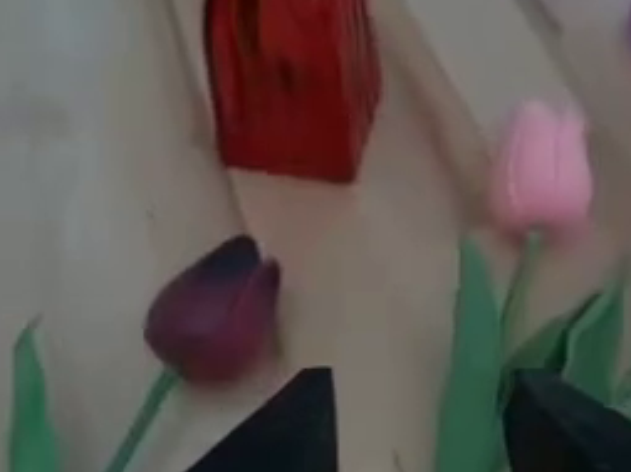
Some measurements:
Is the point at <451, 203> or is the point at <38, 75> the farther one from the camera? The point at <38, 75>.
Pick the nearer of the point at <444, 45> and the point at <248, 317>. The point at <248, 317>.
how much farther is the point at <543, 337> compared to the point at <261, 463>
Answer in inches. Approximately 6.7 inches.
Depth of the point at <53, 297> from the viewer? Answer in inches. Approximately 10.7 inches.
